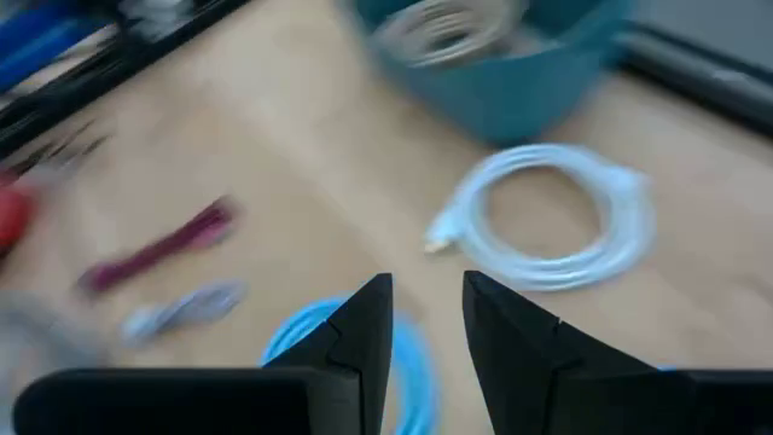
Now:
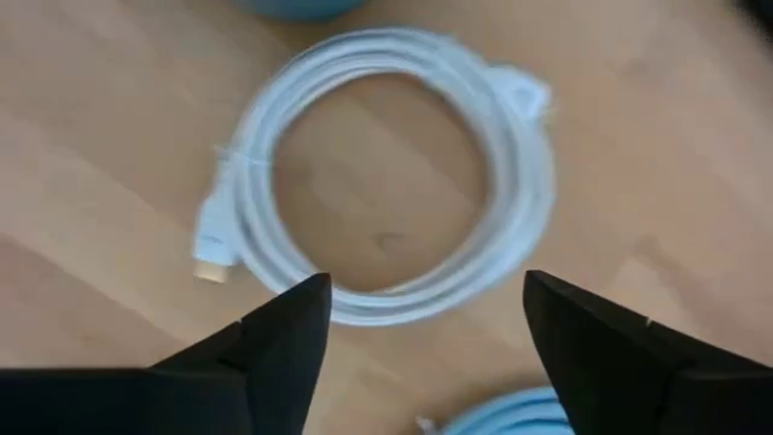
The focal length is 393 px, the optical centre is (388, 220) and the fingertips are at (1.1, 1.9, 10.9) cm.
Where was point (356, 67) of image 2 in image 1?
[524, 161]
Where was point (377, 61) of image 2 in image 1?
[535, 157]
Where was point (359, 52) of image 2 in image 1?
[526, 153]
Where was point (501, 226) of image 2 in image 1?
[612, 239]
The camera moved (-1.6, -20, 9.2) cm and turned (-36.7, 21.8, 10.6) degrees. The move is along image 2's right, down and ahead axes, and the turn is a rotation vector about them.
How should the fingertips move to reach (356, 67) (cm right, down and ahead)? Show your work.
Same point in image 1: (524, 161)
Lens distortion: small
With the camera's turn undone = (524, 161) rotated by (36.7, -21.8, -10.6) degrees = (340, -183)
Disparity in y = -183 − 67 = -250 px
Pixels from centre = -183 − 220 = -403 px
Depth = (focal length × move down − pixels from centre × move ahead) / disparity = (393 × (-20) − (-403) × 9.2) / (-250) = (-7860 − (-3707.6)) / (-250) = -4152.4 / (-250) = 16.6 cm
Right of the camera = (x − centre x) × depth / focal length = (356 − 388) × 16.6 / 393 = -1.4 cm
Down from the camera = (y − centre y) × depth / focal length = (67 − 220) × 16.6 / 393 = -6.5 cm
Offset = (right, down, depth) − fingertips = (-1.4, -6.5, 16.6) − (1.1, 1.9, 10.9) = (-2.5, -8.4, 5.7) cm
Between the fingers? no
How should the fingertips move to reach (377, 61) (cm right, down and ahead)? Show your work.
Same point in image 1: (535, 157)
Lens distortion: small
With the camera's turn undone = (535, 157) rotated by (36.7, -21.8, -10.6) degrees = (353, -190)
Disparity in y = -190 − 61 = -251 px
Pixels from centre = -190 − 220 = -410 px
Depth = (focal length × move down − pixels from centre × move ahead) / disparity = (393 × (-20) − (-410) × 9.2) / (-251) = (-7860 − (-3772)) / (-251) = -4088 / (-251) = 16.3 cm
Right of the camera = (x − centre x) × depth / focal length = (377 − 388) × 16.3 / 393 = -0.5 cm
Down from the camera = (y − centre y) × depth / focal length = (61 − 220) × 16.3 / 393 = -6.6 cm
Offset = (right, down, depth) − fingertips = (-0.5, -6.6, 16.3) − (1.1, 1.9, 10.9) = (-1.6, -8.5, 5.4) cm
Between the fingers? no
